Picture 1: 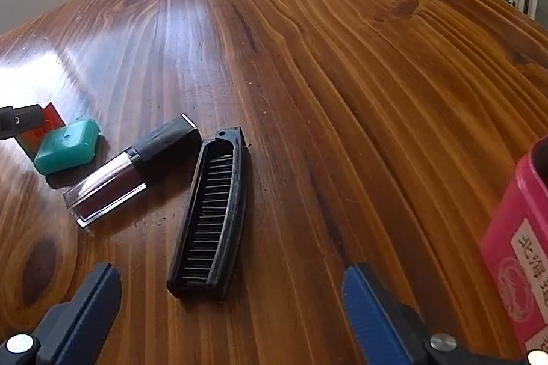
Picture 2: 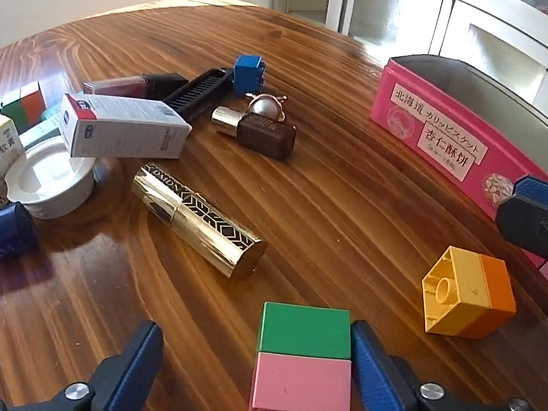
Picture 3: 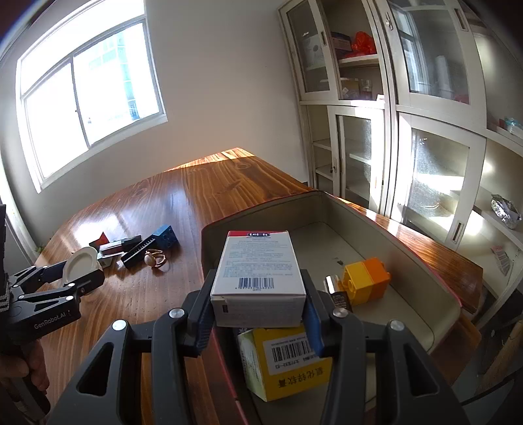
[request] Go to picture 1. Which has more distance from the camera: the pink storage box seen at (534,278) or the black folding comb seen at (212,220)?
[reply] black folding comb
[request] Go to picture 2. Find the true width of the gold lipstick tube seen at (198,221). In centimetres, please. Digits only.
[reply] 2.2
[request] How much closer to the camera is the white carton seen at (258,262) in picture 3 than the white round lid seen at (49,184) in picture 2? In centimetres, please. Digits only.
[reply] 5.0
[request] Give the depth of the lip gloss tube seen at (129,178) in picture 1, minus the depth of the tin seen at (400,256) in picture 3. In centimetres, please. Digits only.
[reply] 5.1
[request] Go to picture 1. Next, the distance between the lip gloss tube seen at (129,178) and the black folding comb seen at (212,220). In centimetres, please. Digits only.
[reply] 6.5
